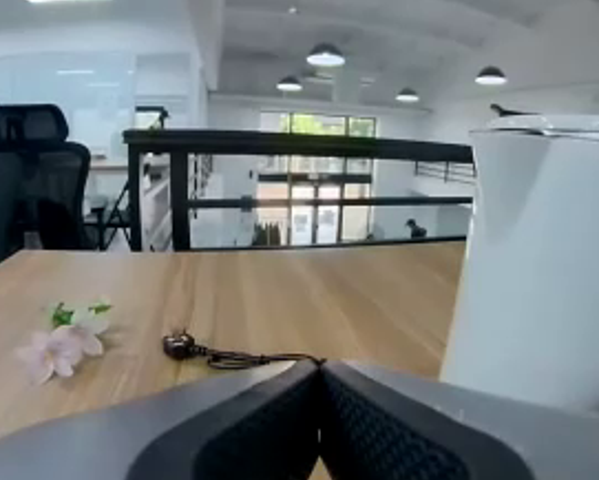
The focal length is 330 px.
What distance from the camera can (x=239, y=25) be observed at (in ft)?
17.45

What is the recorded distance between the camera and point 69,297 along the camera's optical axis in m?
0.46

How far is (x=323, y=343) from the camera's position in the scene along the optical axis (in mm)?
413

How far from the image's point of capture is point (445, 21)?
4.93 metres

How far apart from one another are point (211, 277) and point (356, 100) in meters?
6.33

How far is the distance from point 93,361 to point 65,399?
6.3 centimetres

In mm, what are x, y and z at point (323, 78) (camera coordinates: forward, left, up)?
(6259, -476, 3293)

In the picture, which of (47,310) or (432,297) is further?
(432,297)

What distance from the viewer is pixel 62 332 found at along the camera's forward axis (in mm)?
323

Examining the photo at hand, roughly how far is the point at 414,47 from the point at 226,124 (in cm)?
416.5

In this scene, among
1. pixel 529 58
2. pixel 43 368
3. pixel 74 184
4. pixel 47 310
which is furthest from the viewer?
pixel 529 58

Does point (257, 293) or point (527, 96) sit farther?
point (527, 96)

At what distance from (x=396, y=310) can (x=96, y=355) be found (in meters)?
0.41

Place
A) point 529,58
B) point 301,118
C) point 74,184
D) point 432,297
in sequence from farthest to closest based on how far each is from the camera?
point 301,118 → point 529,58 → point 74,184 → point 432,297

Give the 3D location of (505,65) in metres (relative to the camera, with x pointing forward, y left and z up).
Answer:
(5.068, -3.905, 3.226)

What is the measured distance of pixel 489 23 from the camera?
4822 millimetres

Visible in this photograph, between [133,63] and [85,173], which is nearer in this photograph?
[85,173]

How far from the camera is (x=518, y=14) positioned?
4.30 metres

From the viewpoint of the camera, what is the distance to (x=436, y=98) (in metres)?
6.06

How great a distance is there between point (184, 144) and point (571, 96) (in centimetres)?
633.0

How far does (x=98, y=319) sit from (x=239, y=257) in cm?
34.2

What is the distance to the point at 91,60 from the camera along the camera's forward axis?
439.0 cm

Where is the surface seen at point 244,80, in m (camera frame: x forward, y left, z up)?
(6.279, 1.174, 3.233)
